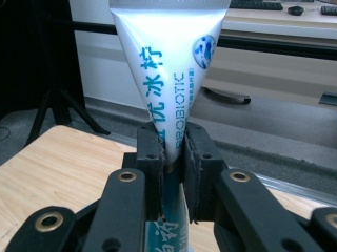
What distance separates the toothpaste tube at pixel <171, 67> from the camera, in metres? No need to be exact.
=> 0.08m.
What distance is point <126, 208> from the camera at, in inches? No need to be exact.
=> 2in.
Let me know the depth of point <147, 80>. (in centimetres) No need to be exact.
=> 8cm.
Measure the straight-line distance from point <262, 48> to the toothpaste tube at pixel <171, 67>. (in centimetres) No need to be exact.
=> 97cm.
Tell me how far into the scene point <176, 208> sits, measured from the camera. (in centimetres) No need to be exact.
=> 10cm.
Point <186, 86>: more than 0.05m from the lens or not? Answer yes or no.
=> Yes.
